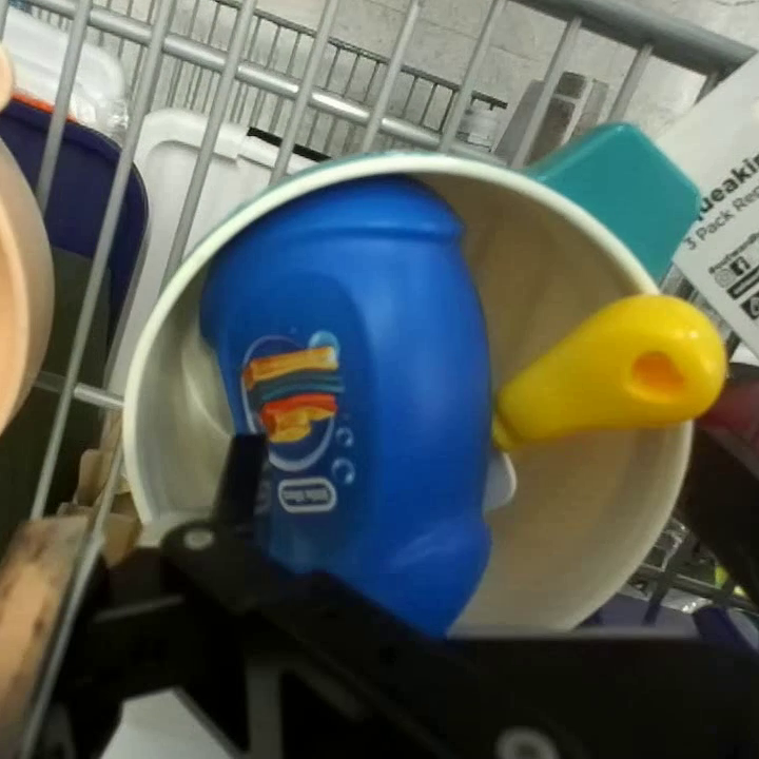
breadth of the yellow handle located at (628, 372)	2.4 centimeters
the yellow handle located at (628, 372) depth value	15.1 centimeters
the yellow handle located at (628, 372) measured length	4.4 centimeters
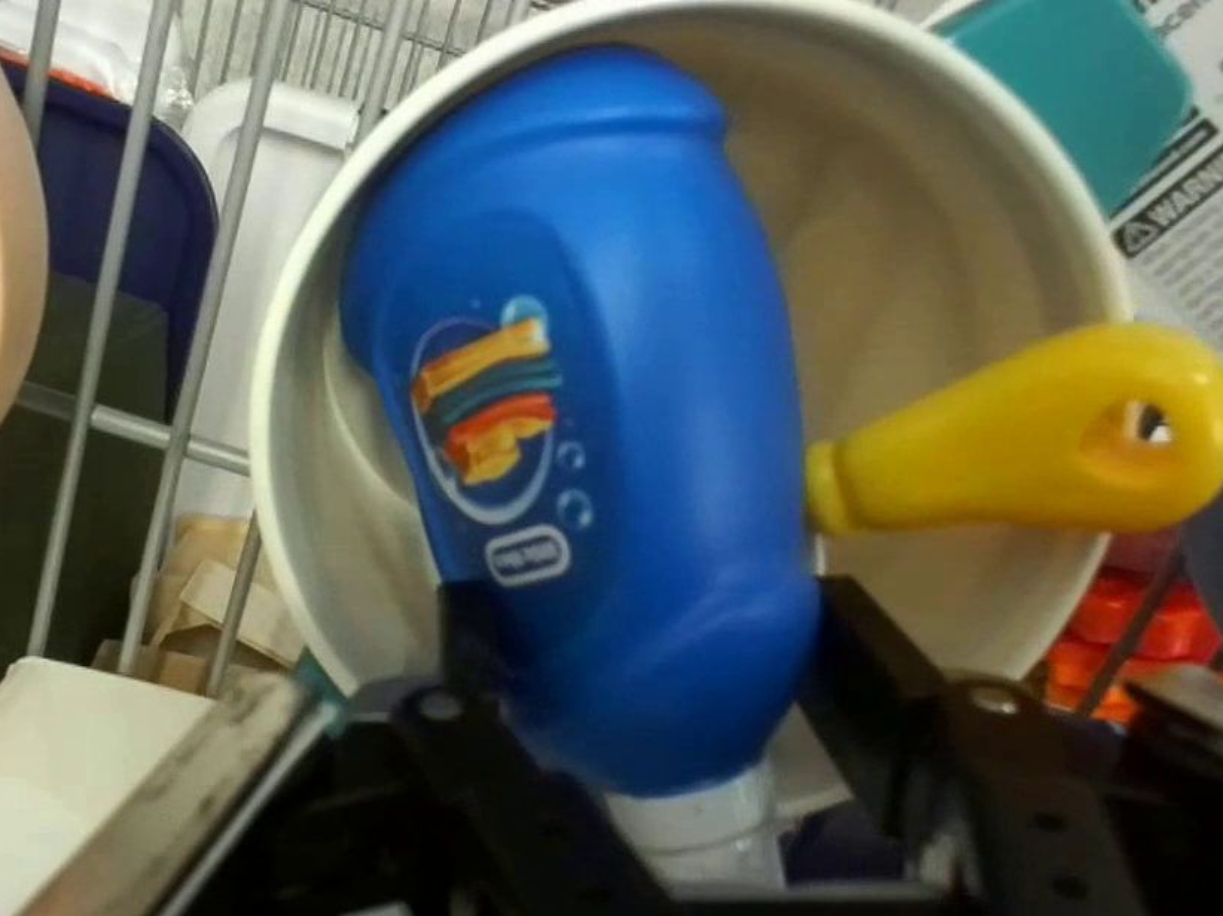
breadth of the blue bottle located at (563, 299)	5.7 centimeters
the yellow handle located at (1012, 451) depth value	14.6 centimeters
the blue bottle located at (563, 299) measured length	10.0 centimeters
